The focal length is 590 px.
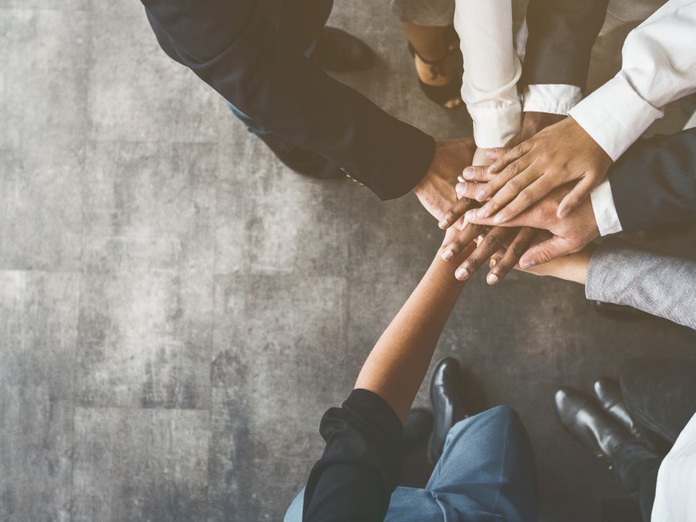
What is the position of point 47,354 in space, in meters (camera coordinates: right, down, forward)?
(-1.16, 0.36, 2.13)

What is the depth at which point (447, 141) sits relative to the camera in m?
1.68

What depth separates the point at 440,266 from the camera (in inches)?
66.1

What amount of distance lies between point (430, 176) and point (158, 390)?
1.30 m

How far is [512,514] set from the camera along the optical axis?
5.78 ft

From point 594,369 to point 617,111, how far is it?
124 cm

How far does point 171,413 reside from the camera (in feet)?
7.15

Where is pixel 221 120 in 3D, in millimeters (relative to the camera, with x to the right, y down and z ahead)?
(-497, -548, 2252)

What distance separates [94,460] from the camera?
7.00 feet

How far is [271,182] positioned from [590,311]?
4.23 feet

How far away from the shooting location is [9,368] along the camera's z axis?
2105 millimetres

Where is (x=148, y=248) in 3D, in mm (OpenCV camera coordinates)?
(-767, -48, 2184)

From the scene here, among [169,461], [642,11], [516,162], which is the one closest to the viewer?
[516,162]

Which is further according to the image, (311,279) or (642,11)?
(311,279)

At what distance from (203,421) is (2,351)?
0.83 meters

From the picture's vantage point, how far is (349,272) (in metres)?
2.28

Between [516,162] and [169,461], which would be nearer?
[516,162]

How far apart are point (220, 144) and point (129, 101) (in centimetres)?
40

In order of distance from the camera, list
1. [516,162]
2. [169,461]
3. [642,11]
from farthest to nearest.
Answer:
1. [169,461]
2. [642,11]
3. [516,162]

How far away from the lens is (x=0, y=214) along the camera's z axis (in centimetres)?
212

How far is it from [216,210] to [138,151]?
1.26 feet

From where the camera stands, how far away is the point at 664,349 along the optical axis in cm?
242
